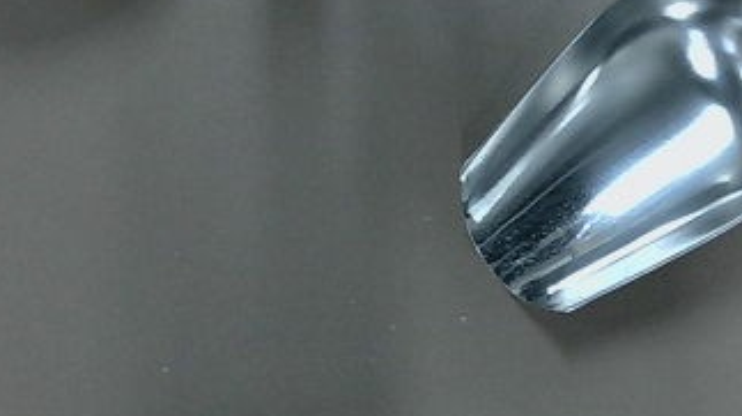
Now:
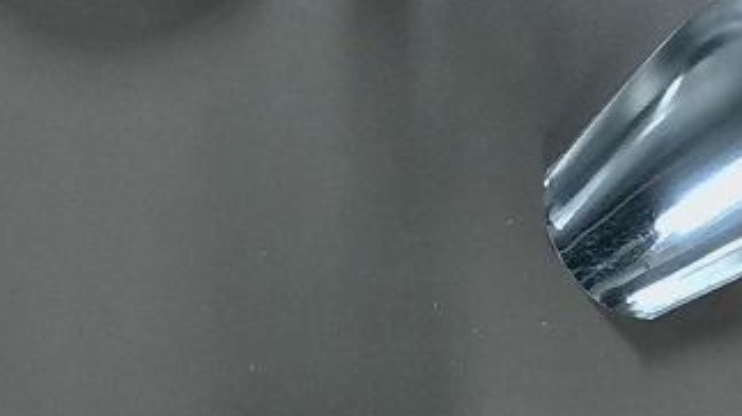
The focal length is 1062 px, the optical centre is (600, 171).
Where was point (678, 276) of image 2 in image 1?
[597, 268]
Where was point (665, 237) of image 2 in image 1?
[584, 230]
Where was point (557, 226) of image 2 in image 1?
[475, 219]
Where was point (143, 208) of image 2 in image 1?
[53, 209]
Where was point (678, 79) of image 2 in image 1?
[594, 72]
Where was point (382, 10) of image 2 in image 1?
[297, 6]
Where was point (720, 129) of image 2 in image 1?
[636, 122]
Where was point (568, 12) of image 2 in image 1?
[486, 7]
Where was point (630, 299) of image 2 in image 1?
[549, 292]
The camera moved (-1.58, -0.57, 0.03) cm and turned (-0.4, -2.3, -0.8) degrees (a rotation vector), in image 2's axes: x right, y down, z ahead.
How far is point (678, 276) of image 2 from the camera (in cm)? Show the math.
Match in image 1: (597, 268)
Lens distortion: small
With the camera's turn undone = (597, 268) rotated by (0.4, 2.3, 0.8) degrees = (638, 261)
Shift in x = 638 − 678 = -40 px
Pixels from centre = 638 − 600 = 38 px
Depth = (focal length × move right − pixels from centre × move ahead) ÷ shift = (1062 × (-1.58) − 38 × 0.03) ÷ (-40) = (-1677.96 − 1.14) ÷ (-40) = -1679.1 ÷ (-40) = 42.0 cm
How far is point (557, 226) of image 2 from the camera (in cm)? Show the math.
Match in image 1: (475, 219)
Lens distortion: small
With the camera's turn undone = (475, 219) rotated by (0.4, 2.3, 0.8) degrees = (517, 210)
Shift in x = 517 − 557 = -40 px
Pixels from centre = 517 − 600 = -83 px
Depth = (focal length × move right − pixels from centre × move ahead) ÷ shift = (1062 × (-1.58) − (-83) × 0.03) ÷ (-40) = (-1677.96 − (-2.49)) ÷ (-40) = -1675.47 ÷ (-40) = 41.9 cm
